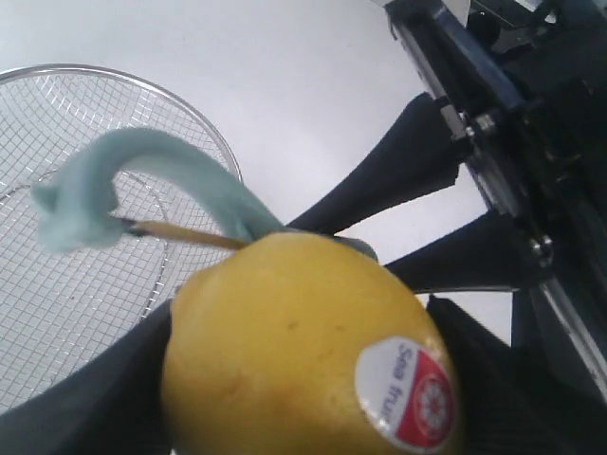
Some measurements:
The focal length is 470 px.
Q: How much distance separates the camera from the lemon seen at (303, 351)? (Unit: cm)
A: Approximately 7.7 cm
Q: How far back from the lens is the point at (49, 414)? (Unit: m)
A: Approximately 0.069 m
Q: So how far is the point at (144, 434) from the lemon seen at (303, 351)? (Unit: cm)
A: Approximately 3.5 cm
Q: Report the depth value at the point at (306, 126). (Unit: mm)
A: Approximately 499 mm
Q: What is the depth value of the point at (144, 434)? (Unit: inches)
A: Approximately 3.4 in
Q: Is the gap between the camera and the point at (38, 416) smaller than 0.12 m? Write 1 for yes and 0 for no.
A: 1
